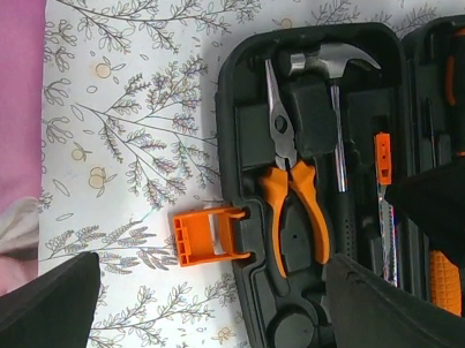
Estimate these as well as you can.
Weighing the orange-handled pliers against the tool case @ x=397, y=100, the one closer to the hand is the orange-handled pliers.
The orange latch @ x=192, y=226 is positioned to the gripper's left.
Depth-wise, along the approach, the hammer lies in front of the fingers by 19.3 cm.
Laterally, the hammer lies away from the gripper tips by 7.9 cm right.
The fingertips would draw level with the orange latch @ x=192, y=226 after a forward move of 10.5 cm.
